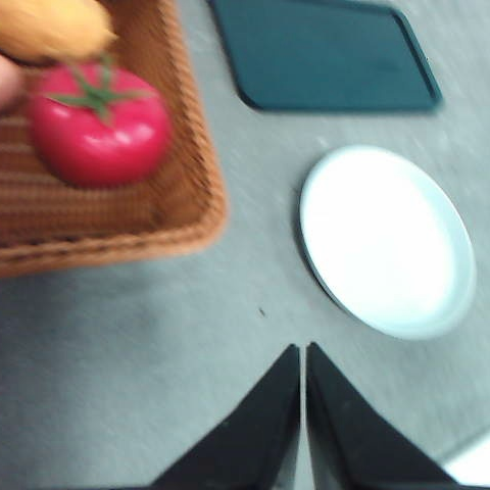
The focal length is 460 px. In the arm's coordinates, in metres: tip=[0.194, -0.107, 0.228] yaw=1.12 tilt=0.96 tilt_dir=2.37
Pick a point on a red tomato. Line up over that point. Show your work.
Red tomato: at (97, 136)
Where the gripper would land: (170, 451)
Error right in the image ≈ -0.077 m
Error up in the image ≈ 0.155 m
Image right, in the arm's axes = (cos(yaw), sin(yaw)) = (cos(1.12), sin(1.12)) = (0.436, 0.900)
Image up, in the arm's axes = (-sin(yaw), cos(yaw)) = (-0.900, 0.436)
Move = error right × image right + error up × image up = -0.077 × (0.436, 0.900) + 0.155 × (-0.900, 0.436) = (-0.173, -0.002) m
Goal = tip + move = (0.194, -0.107) + (-0.173, -0.002) = (0.021, -0.109) m
Length of the move = √((-0.173)² + (-0.002)²) = 0.173 m
Lined up to begin with (within 0.02 m)? 0.173 ≥ 0.02, so no
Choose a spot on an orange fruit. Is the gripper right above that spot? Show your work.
Orange fruit: at (46, 25)
Where the gripper would land: (170, 451)
Error right in the image ≈ -0.126 m
Error up in the image ≈ 0.239 m
Image right, in the arm's axes = (cos(yaw), sin(yaw)) = (cos(1.12), sin(1.12)) = (0.436, 0.900)
Image up, in the arm's axes = (-sin(yaw), cos(yaw)) = (-0.900, 0.436)
Move = error right × image right + error up × image up = -0.126 × (0.436, 0.900) + 0.239 × (-0.900, 0.436) = (-0.270, -0.009) m
Goal = tip + move = (0.194, -0.107) + (-0.270, -0.009) = (-0.076, -0.116) m
Length of the move = √((-0.270)² + (-0.009)²) = 0.270 m
Lined up (within 0.02 m)? 0.270 ≥ 0.02, so no
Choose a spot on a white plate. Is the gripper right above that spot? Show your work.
White plate: at (388, 240)
Where the gripper would land: (170, 451)
Error right in the image ≈ 0.175 m
Error up in the image ≈ 0.188 m
Image right, in the arm's axes = (cos(yaw), sin(yaw)) = (cos(1.12), sin(1.12)) = (0.436, 0.900)
Image up, in the arm's axes = (-sin(yaw), cos(yaw)) = (-0.900, 0.436)
Move = error right × image right + error up × image up = 0.175 × (0.436, 0.900) + 0.188 × (-0.900, 0.436) = (-0.093, 0.239) m
Goal = tip + move = (0.194, -0.107) + (-0.093, 0.239) = (0.101, 0.132) m
Length of the move = √((-0.093)² + 0.239²) = 0.256 m
Lined up (within 0.02 m)? 0.256 ≥ 0.02, so no
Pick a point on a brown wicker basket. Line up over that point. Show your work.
Brown wicker basket: at (189, 174)
Where the gripper would land: (170, 451)
Error right in the image ≈ -0.021 m (as if seen from straight overhead; perspective puts the point's pixel right of the landing spot)
Error up in the image ≈ 0.167 m
Image right, in the arm's axes = (cos(yaw), sin(yaw)) = (cos(1.12), sin(1.12)) = (0.436, 0.900)
Image up, in the arm's axes = (-sin(yaw), cos(yaw)) = (-0.900, 0.436)
Move = error right × image right + error up × image up = -0.021 × (0.436, 0.900) + 0.167 × (-0.900, 0.436) = (-0.159, 0.054) m
Goal = tip + move = (0.194, -0.107) + (-0.159, 0.054) = (0.035, -0.053) m
Length of the move = √((-0.159)² + 0.054²) = 0.168 m
Lined up to begin with (within 0.02 m)? 0.168 ≥ 0.02, so no
